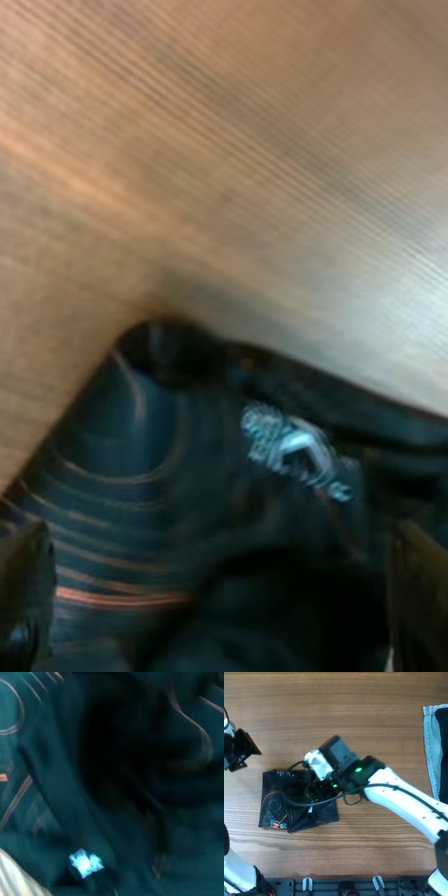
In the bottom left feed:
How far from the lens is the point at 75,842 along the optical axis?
0.691 feet

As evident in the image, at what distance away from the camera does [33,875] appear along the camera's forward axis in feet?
0.762

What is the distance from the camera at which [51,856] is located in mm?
218

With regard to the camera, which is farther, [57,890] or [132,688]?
[57,890]

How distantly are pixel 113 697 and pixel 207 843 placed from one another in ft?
0.337

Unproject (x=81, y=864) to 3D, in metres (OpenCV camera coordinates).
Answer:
(-0.019, 0.052, 0.213)

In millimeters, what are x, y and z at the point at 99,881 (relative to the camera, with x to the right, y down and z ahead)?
(-8, 62, 214)

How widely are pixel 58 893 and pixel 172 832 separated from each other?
9.0 centimetres

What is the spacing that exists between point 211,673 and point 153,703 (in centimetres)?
3.7

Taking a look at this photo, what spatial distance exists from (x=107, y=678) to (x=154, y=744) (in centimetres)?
4.8

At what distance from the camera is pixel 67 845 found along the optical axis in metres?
0.212

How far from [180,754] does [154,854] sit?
6.4 cm

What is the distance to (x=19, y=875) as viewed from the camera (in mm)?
242

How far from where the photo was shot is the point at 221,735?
18.7 centimetres

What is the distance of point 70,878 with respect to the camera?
0.719 ft

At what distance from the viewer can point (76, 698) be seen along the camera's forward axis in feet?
0.629

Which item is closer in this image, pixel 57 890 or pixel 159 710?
pixel 159 710

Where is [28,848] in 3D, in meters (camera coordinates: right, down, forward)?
(-0.056, 0.043, 0.223)

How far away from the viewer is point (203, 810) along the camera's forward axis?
0.644 ft

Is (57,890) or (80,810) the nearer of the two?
(80,810)

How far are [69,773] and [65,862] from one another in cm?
5.9
